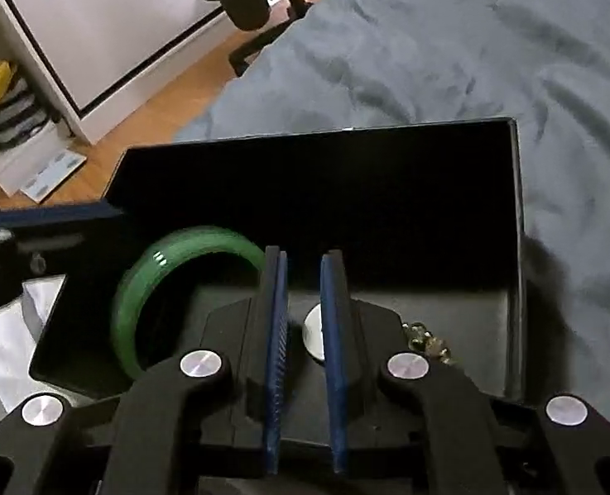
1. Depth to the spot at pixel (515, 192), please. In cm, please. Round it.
15 centimetres
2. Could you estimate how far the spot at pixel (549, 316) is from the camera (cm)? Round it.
18 centimetres
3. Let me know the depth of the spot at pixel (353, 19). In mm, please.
314 millimetres
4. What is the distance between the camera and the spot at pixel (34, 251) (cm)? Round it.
14 centimetres
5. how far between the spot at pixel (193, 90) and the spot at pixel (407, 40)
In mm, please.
1678 millimetres
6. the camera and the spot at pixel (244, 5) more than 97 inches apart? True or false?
false
